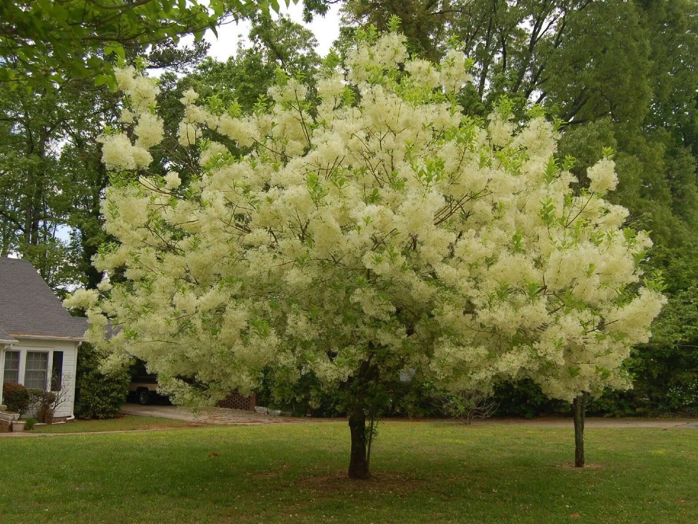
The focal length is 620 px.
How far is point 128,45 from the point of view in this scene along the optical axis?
4918mm

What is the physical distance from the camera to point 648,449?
12.9 meters

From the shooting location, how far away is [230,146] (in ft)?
47.6

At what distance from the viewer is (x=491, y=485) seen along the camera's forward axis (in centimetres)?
940

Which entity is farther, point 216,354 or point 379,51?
point 379,51

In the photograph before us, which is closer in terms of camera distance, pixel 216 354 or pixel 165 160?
pixel 216 354

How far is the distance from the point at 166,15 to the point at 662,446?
43.6 ft

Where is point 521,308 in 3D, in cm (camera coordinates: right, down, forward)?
(168, 45, 601)

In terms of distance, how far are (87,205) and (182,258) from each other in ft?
83.3

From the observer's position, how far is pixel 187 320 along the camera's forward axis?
7563 millimetres

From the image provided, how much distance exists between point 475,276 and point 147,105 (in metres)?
5.03

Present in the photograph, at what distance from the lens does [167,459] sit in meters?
11.3

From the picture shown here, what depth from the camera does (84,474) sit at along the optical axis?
377 inches

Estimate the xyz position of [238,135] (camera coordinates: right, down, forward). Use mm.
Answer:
(-1504, -1717, 8382)

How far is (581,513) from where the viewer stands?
7.71 m

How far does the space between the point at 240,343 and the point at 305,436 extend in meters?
9.31

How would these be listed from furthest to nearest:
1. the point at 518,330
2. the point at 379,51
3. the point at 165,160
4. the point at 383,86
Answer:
the point at 165,160, the point at 379,51, the point at 383,86, the point at 518,330

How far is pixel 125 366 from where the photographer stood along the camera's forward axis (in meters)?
9.37

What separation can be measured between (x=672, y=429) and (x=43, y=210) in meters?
28.8

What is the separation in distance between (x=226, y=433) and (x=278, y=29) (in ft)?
49.5

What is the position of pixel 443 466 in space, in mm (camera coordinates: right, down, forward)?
(1702, 3690, 11172)

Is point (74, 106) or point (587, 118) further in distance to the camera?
point (74, 106)

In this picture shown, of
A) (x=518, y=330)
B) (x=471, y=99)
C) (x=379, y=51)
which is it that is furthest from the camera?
(x=471, y=99)
